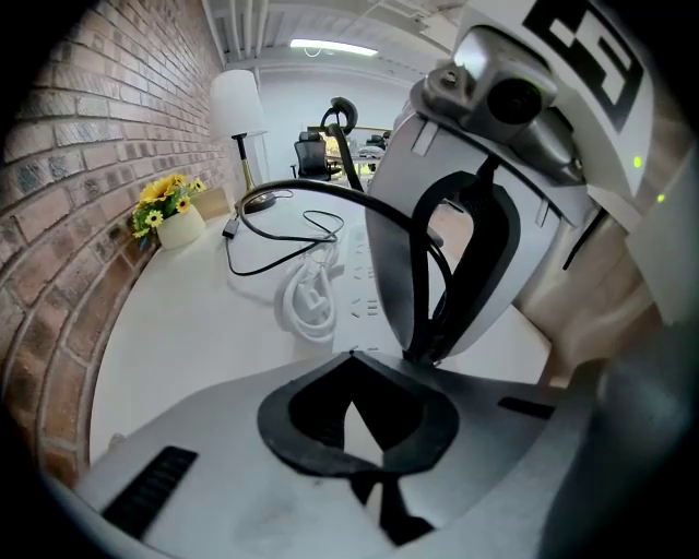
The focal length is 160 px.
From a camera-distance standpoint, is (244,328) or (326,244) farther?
(326,244)

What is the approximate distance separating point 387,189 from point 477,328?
97 mm

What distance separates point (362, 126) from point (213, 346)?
4619 millimetres

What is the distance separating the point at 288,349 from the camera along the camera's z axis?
0.141m

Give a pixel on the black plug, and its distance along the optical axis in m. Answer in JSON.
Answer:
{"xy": [431, 336], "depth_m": 0.094}

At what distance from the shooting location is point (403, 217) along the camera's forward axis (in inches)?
2.97

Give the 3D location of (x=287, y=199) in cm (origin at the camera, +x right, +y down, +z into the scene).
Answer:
(-20.2, -23.9, 48.1)

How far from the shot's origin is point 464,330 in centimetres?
8.6

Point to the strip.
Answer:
(362, 297)

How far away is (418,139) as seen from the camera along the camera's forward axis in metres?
0.062

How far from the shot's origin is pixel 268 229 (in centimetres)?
32.6

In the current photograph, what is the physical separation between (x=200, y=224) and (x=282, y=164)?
136.80 inches

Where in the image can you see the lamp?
(236, 103)

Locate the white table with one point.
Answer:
(185, 326)

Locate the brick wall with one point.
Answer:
(98, 164)

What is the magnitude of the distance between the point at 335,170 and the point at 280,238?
3.113 metres

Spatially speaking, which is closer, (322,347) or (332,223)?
(322,347)

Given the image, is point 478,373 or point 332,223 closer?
point 478,373

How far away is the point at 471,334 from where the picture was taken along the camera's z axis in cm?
8.6

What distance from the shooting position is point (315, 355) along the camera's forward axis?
0.136 m

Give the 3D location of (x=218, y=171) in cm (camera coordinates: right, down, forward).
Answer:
(-108.5, -84.1, 100.6)

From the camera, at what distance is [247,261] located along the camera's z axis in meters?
0.244
